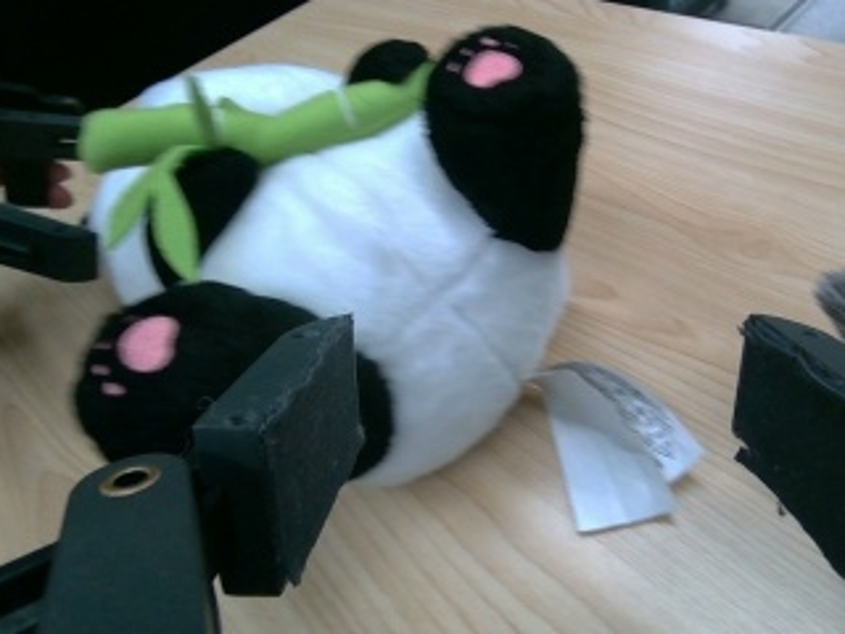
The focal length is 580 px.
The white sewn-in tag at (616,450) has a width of 46 millimeters.
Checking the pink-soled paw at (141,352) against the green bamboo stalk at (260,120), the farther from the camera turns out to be the green bamboo stalk.
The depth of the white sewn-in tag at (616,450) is 211 millimeters.
